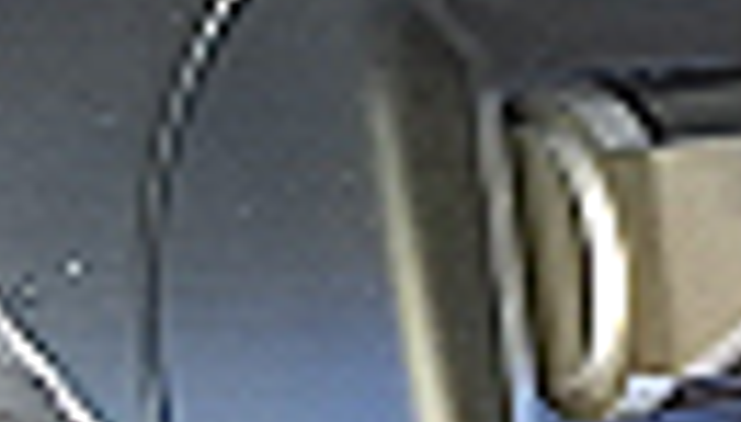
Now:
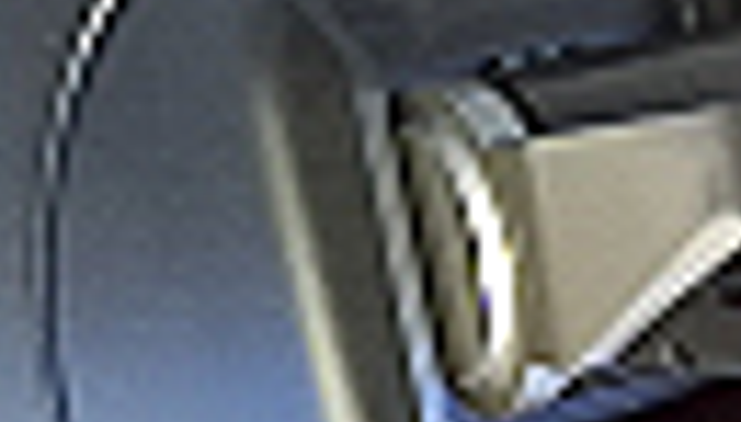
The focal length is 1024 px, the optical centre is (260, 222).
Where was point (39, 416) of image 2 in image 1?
[135, 380]
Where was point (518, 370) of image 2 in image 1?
[620, 380]
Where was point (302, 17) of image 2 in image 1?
[420, 16]
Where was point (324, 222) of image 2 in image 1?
[429, 217]
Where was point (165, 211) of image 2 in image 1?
[272, 193]
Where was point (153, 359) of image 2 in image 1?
[250, 337]
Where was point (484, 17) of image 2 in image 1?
[596, 31]
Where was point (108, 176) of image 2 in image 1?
[220, 154]
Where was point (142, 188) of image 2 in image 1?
[252, 168]
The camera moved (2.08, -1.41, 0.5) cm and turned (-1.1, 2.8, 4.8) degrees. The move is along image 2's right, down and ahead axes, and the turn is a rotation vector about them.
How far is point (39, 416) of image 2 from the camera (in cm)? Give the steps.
Same point in image 1: (135, 380)
Lens distortion: small
Corrected for the turn = (135, 380) rotated by (1.1, -2.8, -4.8) degrees = (97, 373)
Shift in x = 97 - 39 = 58 px
Pixels from centre = 97 - 260 = -163 px
Depth = (focal length × move right - pixels from centre × move ahead) / shift = (1024 × 2.08 - (-163) × 0.5) / 58 = (2129.92 - (-81.5)) / 58 = 2211.42 / 58 = 38.1 cm
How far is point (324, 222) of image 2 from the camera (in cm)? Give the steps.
Same point in image 1: (429, 217)
Lens distortion: small
Corrected for the turn = (429, 217) rotated by (1.1, -2.8, -4.8) degrees = (376, 186)
Shift in x = 376 - 324 = 52 px
Pixels from centre = 376 - 260 = 116 px
Depth = (focal length × move right - pixels from centre × move ahead) / shift = (1024 × 2.08 - 116 × 0.5) / 52 = (2129.92 - 58) / 52 = 2071.92 / 52 = 39.8 cm
